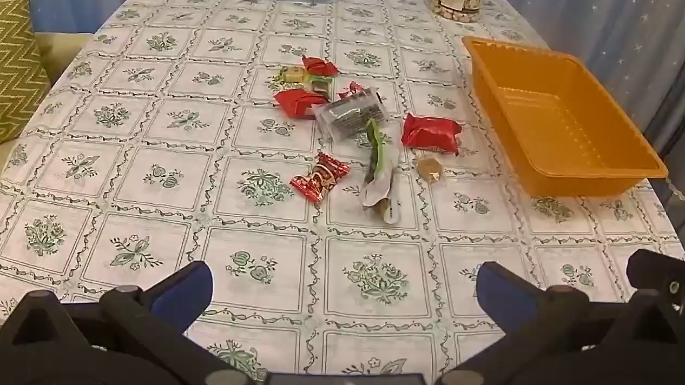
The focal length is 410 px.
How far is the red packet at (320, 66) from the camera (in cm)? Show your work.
Actual span ≈ 4.7 cm
Edge pixels: (303, 64), (338, 69)
Apparent span = √((338 - 303)² + (69 - 64)²) = 35 px
Depth = focal length · actual span / apparent span = 410 · 4.7 / 35 = 55.1 cm
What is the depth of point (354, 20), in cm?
65.5
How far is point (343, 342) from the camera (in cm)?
27.4
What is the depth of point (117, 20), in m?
0.577
